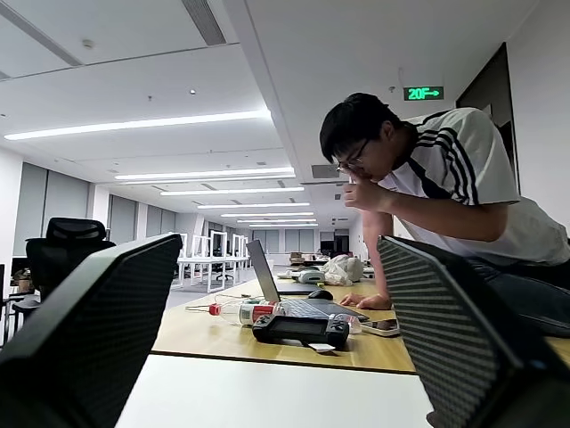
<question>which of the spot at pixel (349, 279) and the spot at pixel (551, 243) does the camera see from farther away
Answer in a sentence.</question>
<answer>Of the spot at pixel (349, 279) and the spot at pixel (551, 243), the one sitting further away is the spot at pixel (349, 279).</answer>
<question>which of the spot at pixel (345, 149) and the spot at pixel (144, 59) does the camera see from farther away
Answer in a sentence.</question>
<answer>Of the spot at pixel (345, 149) and the spot at pixel (144, 59), the one sitting further away is the spot at pixel (144, 59).</answer>
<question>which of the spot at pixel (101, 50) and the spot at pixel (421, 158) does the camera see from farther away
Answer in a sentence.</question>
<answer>Of the spot at pixel (101, 50) and the spot at pixel (421, 158), the one sitting further away is the spot at pixel (101, 50).</answer>
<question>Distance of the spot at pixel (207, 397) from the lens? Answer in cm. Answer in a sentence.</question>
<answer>The z-distance from the camera to the spot at pixel (207, 397) is 35.1 cm.</answer>
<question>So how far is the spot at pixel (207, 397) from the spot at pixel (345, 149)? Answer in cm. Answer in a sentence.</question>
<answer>The distance from the spot at pixel (207, 397) to the spot at pixel (345, 149) is 70.5 cm.</answer>
